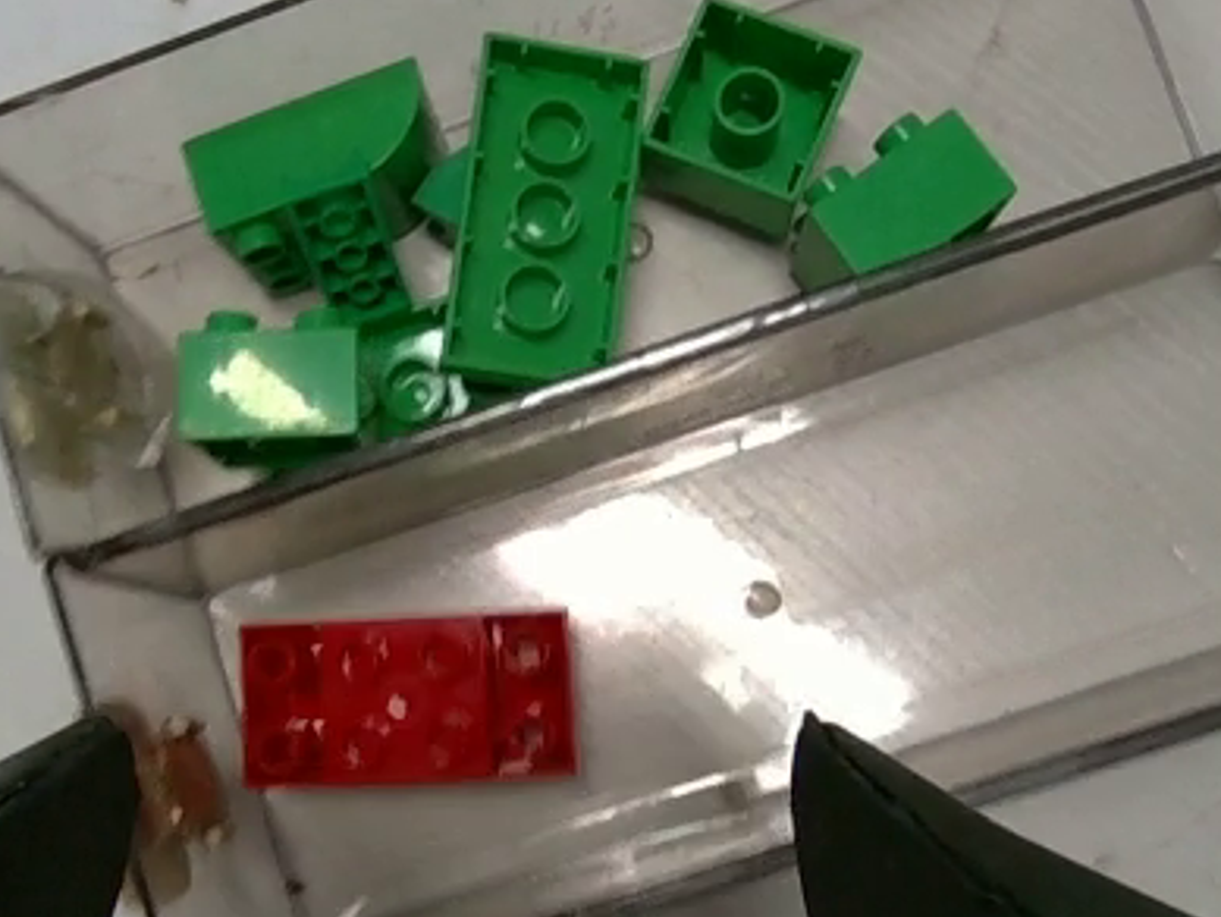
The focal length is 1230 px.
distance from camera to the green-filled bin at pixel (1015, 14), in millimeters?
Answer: ~250 millimeters
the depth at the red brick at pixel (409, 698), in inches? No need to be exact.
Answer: ~9 inches
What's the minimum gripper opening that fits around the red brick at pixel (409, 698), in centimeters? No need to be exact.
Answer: ~3 centimeters
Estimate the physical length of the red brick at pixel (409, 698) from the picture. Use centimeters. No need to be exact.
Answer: ~6 centimeters
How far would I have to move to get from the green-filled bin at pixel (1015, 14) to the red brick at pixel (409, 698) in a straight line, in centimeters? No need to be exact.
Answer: ~19 centimeters
